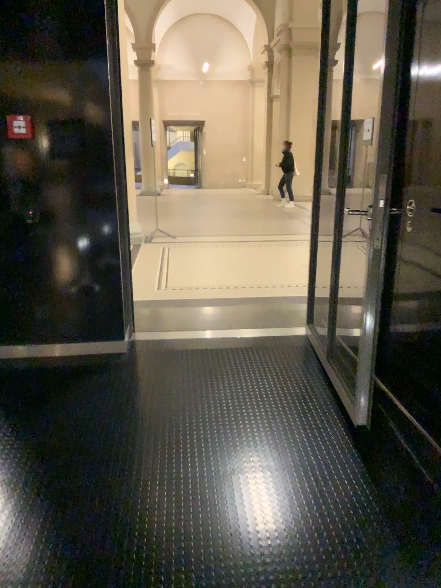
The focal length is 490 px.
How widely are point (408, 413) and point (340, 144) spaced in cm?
144

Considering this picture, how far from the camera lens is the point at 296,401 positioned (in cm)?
277

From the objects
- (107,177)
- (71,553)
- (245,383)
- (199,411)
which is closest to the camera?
(71,553)

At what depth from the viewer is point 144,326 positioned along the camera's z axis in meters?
3.89

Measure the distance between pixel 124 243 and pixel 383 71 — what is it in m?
2.10

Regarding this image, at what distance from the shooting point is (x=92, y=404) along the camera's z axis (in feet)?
9.02

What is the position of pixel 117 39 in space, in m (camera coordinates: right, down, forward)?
(-0.66, -1.60, 3.16)

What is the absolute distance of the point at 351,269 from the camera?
2824 millimetres

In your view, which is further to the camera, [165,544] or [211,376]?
[211,376]

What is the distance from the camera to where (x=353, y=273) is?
2.82 meters

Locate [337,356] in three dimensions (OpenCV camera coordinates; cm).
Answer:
(70, 40, 290)

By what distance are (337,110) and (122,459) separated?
2084 millimetres

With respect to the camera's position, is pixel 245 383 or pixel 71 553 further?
pixel 245 383

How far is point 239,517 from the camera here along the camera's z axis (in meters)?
1.95

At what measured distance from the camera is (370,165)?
6.88 ft

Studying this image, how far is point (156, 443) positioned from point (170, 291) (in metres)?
2.41

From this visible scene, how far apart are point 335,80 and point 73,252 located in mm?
1850

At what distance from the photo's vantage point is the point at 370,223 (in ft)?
7.08

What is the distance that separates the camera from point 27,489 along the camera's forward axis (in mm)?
2105

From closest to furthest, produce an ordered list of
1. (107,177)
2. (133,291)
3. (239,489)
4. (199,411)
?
(239,489) < (199,411) < (107,177) < (133,291)

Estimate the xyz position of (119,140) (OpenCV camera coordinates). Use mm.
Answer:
(-672, -990, 3297)

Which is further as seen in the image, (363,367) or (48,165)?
(48,165)

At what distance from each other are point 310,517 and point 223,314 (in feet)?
7.72
